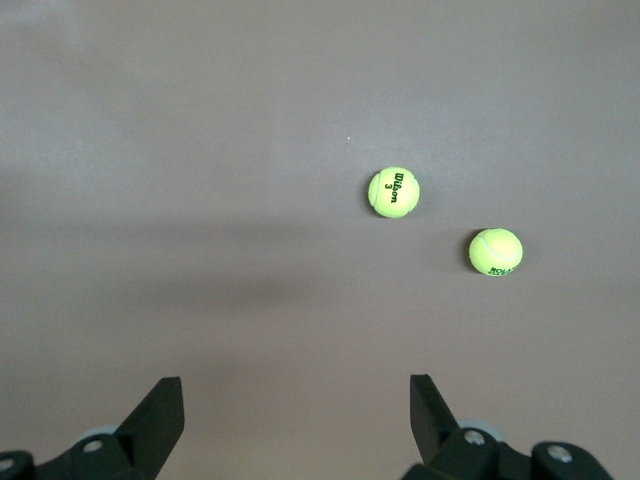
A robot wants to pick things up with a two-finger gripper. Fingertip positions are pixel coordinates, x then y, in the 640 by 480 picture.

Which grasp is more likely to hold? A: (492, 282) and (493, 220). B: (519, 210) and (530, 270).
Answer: A

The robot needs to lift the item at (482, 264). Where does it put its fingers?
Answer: [[479, 279], [506, 222]]

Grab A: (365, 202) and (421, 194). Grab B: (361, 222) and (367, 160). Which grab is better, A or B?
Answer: A

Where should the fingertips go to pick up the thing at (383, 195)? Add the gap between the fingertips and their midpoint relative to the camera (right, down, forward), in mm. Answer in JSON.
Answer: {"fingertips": [[388, 223], [397, 160]], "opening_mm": 88, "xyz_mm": [99, -68, 542]}

